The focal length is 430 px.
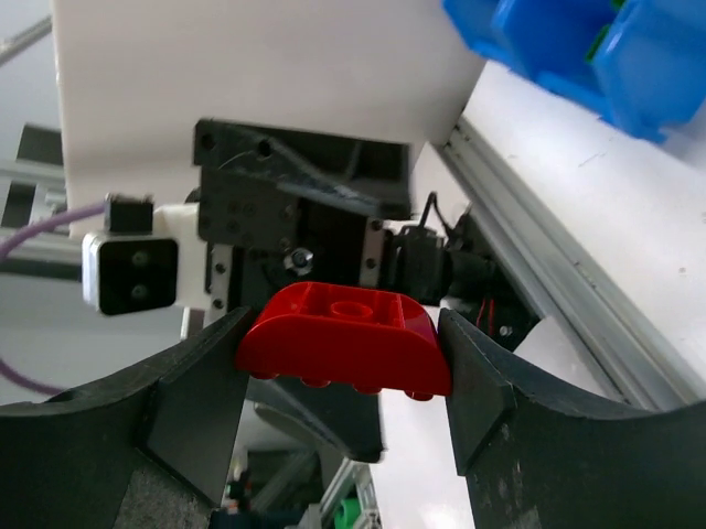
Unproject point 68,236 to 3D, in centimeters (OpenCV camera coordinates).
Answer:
(-48.1, -4.1, 70.1)

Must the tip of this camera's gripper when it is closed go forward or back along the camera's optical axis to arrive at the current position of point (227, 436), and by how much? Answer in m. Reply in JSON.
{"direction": "back", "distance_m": 0.032}

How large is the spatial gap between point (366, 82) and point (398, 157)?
505 millimetres

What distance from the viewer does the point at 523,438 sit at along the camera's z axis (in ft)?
0.226

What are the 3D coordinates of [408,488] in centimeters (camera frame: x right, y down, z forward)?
(7.0, 34.7, 65.5)

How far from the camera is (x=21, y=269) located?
0.682 metres

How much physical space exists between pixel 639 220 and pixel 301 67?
476mm

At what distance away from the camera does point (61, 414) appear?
56mm

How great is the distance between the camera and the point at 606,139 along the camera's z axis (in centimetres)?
39.8

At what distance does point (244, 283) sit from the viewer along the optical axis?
0.237m

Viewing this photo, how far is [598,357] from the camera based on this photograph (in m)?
0.383

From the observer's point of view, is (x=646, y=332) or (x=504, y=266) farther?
(x=504, y=266)

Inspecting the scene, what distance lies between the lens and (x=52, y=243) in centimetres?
68.3

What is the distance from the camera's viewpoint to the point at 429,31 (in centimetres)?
61.4

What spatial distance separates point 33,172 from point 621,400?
1.054 meters

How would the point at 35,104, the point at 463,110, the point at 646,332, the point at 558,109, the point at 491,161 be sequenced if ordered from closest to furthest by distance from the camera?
the point at 646,332, the point at 558,109, the point at 491,161, the point at 463,110, the point at 35,104

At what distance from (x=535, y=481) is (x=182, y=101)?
2.191 ft

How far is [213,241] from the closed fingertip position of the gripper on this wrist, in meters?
0.103

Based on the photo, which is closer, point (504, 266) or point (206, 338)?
point (206, 338)

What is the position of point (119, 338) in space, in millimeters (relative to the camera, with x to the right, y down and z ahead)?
(-1597, 510, 2822)

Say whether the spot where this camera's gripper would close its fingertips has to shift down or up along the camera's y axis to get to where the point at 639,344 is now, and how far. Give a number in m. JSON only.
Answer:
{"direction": "down", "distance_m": 0.048}

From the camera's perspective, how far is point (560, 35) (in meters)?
0.394

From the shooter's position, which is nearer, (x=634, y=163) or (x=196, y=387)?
(x=196, y=387)

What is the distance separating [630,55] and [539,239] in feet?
0.734

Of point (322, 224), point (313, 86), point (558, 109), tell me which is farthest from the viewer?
point (313, 86)

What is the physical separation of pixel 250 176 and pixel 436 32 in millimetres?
523

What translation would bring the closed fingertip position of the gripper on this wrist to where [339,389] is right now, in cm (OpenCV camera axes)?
(-0.4, 3.6, 3.6)
